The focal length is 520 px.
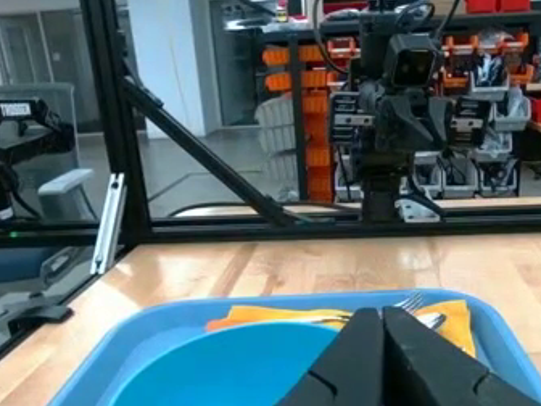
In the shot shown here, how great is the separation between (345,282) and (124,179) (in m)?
0.35

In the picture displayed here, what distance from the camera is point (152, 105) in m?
0.73

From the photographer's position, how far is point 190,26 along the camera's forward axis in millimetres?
5226

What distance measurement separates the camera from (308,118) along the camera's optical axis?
2.63 m

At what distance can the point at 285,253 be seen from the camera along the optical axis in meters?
0.70

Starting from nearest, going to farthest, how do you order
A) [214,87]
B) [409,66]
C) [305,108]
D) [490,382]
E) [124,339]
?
[490,382]
[124,339]
[409,66]
[305,108]
[214,87]

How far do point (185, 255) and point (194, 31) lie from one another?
4.86m

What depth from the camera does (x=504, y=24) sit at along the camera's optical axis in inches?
80.89

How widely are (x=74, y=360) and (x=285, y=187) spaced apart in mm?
2479

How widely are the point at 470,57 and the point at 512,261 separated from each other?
1.71 meters

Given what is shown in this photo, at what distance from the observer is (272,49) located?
8.866 feet

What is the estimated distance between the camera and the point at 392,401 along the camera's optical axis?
85mm

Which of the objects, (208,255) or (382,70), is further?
(208,255)

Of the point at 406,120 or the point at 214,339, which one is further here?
the point at 406,120

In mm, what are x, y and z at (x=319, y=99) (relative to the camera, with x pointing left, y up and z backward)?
(-244, 499, -2553)

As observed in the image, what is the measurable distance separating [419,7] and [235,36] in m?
4.79

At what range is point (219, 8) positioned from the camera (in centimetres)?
517.3

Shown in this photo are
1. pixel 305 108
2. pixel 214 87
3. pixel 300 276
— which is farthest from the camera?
pixel 214 87

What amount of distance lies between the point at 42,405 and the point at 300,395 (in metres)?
0.42

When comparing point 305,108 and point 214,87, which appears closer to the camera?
point 305,108

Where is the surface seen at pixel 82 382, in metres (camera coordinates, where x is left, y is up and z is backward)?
(0.144, -0.139, -0.411)

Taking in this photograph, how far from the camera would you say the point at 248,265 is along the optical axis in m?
0.67

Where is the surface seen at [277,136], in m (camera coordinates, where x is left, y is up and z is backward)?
(-0.047, 0.350, -2.806)
